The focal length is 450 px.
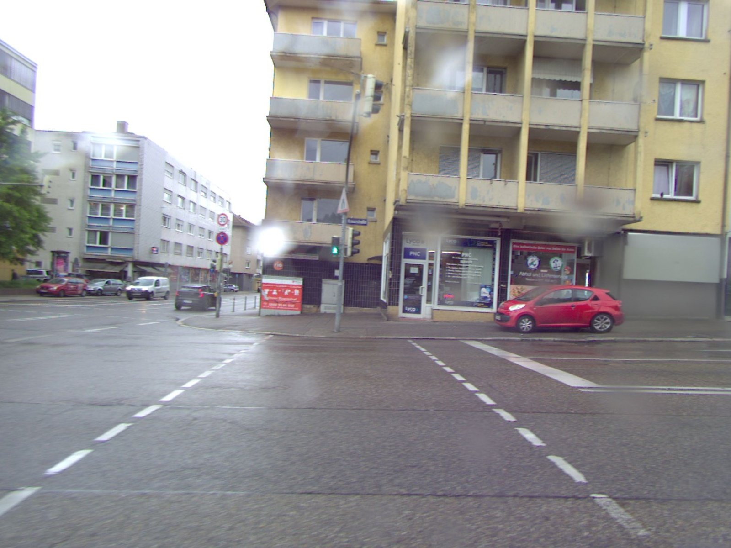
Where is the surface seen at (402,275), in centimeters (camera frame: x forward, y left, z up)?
(1775, -145, -4)

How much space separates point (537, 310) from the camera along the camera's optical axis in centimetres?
1431

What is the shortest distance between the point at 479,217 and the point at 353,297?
28.2 ft

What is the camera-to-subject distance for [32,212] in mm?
29513

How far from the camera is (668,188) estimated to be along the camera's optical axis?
59.2ft

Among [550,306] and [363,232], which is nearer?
[550,306]

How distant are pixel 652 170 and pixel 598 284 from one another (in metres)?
4.76

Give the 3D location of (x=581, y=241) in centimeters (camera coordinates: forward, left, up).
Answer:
(1720, -815, 116)

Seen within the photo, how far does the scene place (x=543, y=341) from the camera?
13.7 metres

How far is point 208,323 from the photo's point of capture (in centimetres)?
1686

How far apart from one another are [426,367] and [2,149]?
1239 inches

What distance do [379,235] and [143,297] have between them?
2105cm

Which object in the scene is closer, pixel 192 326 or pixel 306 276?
pixel 192 326

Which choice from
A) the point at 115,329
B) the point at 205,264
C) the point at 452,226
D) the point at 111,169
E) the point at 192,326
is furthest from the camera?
the point at 205,264

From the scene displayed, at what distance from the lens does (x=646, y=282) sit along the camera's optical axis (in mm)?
17769

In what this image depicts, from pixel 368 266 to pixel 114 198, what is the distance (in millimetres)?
34158

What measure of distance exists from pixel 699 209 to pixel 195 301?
2433cm

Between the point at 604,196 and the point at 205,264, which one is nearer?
the point at 604,196

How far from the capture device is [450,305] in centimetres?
1737

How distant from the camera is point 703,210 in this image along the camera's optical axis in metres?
17.4

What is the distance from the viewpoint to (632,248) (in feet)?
58.3

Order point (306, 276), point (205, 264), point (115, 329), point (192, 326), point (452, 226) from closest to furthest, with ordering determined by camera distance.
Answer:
point (115, 329), point (192, 326), point (452, 226), point (306, 276), point (205, 264)

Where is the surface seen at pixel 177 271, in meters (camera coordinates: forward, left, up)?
(53.11, 22.40, 0.34)
